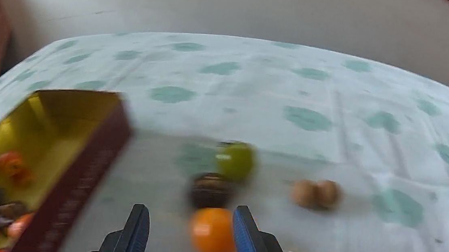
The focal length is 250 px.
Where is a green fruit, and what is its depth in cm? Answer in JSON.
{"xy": [235, 161], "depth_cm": 20.8}
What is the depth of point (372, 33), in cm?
62.1
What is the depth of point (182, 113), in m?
0.31
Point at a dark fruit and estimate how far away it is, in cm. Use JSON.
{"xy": [210, 190], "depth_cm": 19.7}
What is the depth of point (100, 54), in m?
0.50
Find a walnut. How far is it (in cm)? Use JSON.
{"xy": [311, 194], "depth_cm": 18.5}
